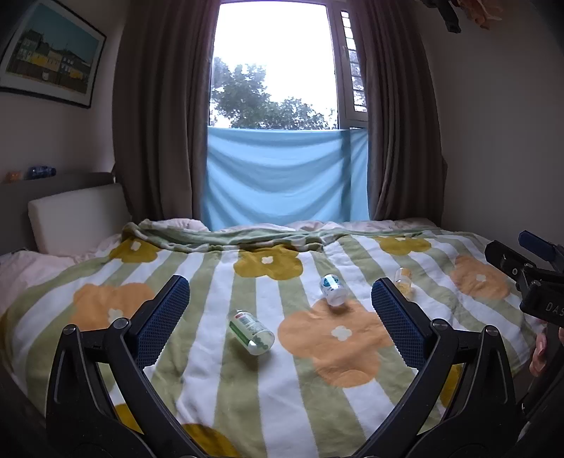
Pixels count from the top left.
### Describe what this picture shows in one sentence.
A gripper with two dark, ribbed fingers faces a bed with a patterned cover and three small containers on it, in front of a curtained window partly covered by a blue cloth.

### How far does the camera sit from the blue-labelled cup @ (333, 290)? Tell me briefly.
Estimated at 20.6 inches.

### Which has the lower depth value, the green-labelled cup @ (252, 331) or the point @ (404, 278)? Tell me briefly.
Going with the green-labelled cup.

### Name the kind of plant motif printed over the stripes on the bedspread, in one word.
Flowers

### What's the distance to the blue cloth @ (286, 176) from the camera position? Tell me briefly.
Approximately 52.6 inches.

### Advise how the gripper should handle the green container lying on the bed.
Grip it gently around its sides so that it doesn't get crushed or roll away.

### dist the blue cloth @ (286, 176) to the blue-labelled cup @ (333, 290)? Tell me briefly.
They're about 36.5 inches apart.

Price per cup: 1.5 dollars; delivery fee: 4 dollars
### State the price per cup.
1.5 dollars

